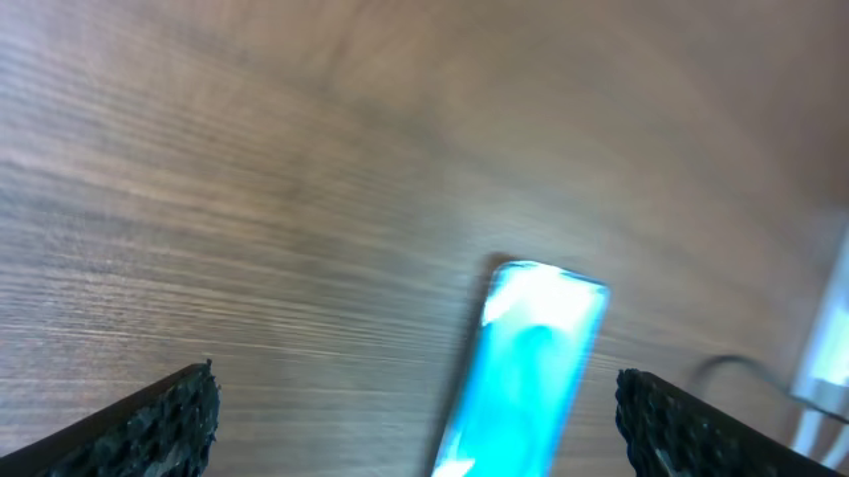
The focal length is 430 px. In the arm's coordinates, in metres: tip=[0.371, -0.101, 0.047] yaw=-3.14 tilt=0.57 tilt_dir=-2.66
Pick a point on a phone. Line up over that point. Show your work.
Phone: pixel (547, 302)
Spot straight below the gripper: (330, 301)
Error right in the picture ≈ 0.098 m
Error up in the picture ≈ -0.015 m
Picture right, in the arm's axes = (cos(yaw), sin(yaw)) = (cos(-3.14), sin(-3.14)) = (-1.000, -0.002)
Picture up, in the arm's axes = (-sin(yaw), cos(yaw)) = (0.002, -1.000)
Move = error right · picture right + error up · picture up = 0.098 · (-1.000, -0.002) + (-0.015) · (0.002, -1.000) = (-0.098, 0.015) m
Goal = tip + move = (0.371, -0.101) + (-0.098, 0.015) = (0.273, -0.086) m
Length of the move = √((-0.098)² + 0.015²) = 0.099 m
Already lined up (within 0.02 m)? 0.099 ≥ 0.02, so no
